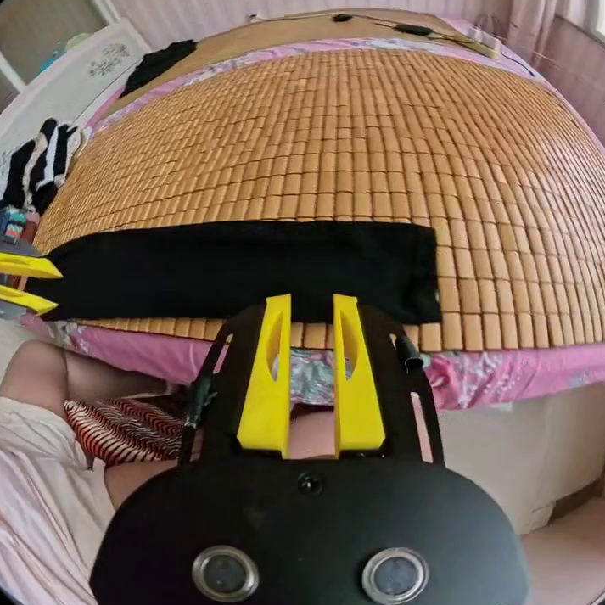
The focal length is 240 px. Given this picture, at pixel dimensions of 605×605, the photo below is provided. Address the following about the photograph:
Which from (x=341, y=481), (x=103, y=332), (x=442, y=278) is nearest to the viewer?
(x=341, y=481)

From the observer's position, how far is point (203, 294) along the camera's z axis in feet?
0.969

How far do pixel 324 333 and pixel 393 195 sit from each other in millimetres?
205

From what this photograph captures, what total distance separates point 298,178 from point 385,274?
0.198 meters

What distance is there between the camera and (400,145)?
0.308m

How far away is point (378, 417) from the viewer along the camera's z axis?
63mm

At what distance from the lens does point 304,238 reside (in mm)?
281

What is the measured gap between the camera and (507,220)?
23.9cm

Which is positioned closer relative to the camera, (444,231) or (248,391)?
(248,391)

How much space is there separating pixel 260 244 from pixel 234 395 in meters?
0.246

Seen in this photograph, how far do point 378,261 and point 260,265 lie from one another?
139 mm

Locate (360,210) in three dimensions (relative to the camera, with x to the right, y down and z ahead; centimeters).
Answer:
(7.5, -11.9, 28.9)

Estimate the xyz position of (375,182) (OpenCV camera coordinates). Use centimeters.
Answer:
(10.2, -17.0, 29.8)

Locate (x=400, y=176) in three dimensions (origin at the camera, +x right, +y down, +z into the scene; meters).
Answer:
(0.139, -0.179, 0.292)

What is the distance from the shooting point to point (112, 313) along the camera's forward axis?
32.7 cm

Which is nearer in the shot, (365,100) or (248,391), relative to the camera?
(248,391)

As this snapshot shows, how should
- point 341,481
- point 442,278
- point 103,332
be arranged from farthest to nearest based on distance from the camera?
point 103,332 > point 442,278 > point 341,481

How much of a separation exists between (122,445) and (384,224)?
0.561 meters

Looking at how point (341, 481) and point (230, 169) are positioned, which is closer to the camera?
point (341, 481)

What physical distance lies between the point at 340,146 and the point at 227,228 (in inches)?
8.78

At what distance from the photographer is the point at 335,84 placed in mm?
402

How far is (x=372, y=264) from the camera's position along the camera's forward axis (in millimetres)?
256

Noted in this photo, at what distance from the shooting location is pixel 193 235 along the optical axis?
325 mm
